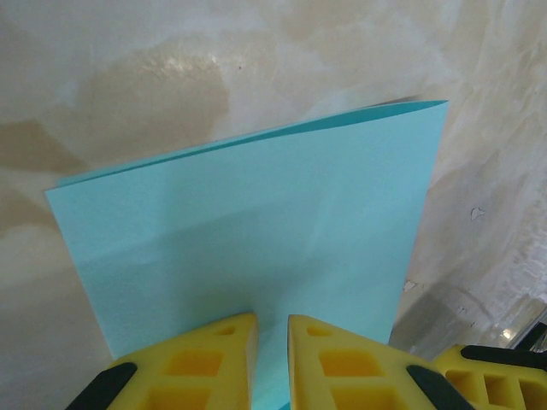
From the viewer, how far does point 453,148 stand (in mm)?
124

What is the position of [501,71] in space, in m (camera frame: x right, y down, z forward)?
(0.087, -0.051, 0.124)

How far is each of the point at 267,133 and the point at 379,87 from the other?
3.7 cm

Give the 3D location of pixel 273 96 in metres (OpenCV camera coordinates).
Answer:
(0.001, -0.023, 0.070)

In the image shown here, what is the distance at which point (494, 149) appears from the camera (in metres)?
0.15

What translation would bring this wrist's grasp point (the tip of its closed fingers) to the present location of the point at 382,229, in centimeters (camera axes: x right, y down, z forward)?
(3.6, -2.7, 1.6)

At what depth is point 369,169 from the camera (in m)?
0.10

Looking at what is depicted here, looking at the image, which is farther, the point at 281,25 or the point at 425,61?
the point at 425,61

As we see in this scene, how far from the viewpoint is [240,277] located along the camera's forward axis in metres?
0.08

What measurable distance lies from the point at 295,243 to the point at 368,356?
0.03 metres

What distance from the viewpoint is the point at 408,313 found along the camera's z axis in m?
0.16

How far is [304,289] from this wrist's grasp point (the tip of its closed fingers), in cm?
1.5

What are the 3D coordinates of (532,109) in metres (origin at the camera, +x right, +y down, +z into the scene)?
(0.123, -0.046, 0.155)

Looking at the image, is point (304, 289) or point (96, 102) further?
point (304, 289)

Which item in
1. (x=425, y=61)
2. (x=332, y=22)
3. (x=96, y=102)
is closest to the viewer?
(x=96, y=102)

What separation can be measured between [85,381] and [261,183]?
55 mm

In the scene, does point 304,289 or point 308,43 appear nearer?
point 308,43

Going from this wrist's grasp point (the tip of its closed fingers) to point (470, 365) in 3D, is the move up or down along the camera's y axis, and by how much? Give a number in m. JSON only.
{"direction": "down", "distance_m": 0.029}

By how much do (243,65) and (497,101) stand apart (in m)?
0.12

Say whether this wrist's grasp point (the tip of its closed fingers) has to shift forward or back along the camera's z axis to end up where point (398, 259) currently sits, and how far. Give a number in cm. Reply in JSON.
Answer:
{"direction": "forward", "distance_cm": 3.1}

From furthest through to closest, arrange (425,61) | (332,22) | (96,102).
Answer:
(425,61)
(332,22)
(96,102)

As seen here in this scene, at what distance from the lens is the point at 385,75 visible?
0.289ft

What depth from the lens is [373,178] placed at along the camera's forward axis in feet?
0.32

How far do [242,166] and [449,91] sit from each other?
0.265ft

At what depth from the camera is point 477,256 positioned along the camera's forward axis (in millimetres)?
184

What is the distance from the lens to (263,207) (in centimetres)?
7.7

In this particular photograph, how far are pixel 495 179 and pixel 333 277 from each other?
11.1 centimetres
